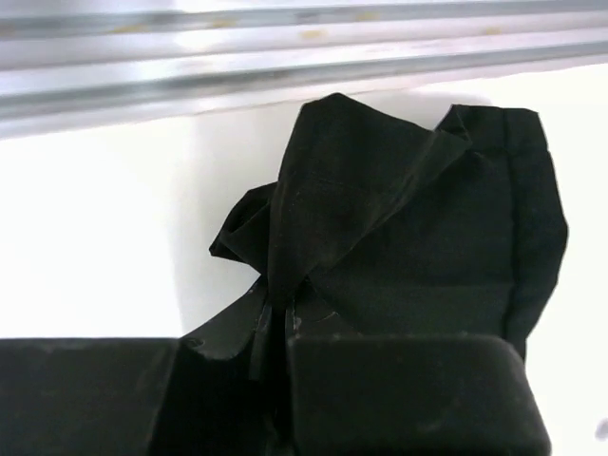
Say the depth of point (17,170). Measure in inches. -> About 5.8 inches.
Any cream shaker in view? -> No.
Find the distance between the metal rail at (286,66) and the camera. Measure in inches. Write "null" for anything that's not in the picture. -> About 7.2 inches.
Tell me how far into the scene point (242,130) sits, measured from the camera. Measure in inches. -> About 7.0 inches.
